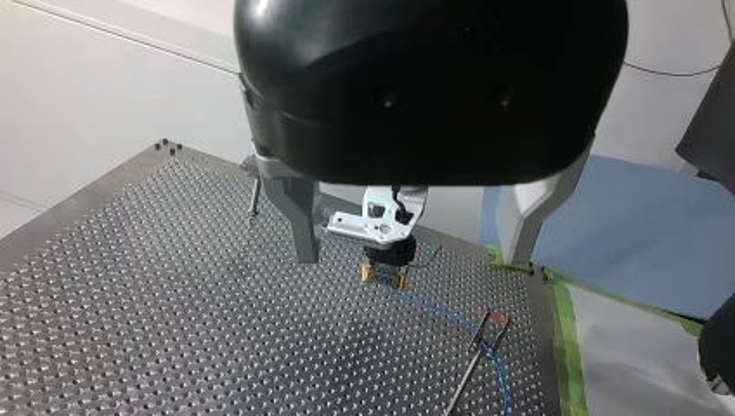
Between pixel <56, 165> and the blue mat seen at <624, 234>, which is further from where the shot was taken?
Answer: pixel <56, 165>
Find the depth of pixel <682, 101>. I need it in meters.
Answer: 1.465 meters
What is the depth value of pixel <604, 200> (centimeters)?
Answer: 126.4 centimeters
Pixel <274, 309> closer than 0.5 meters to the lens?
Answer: no
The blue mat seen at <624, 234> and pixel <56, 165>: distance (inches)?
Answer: 66.3 inches
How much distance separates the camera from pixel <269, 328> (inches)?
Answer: 27.7 inches
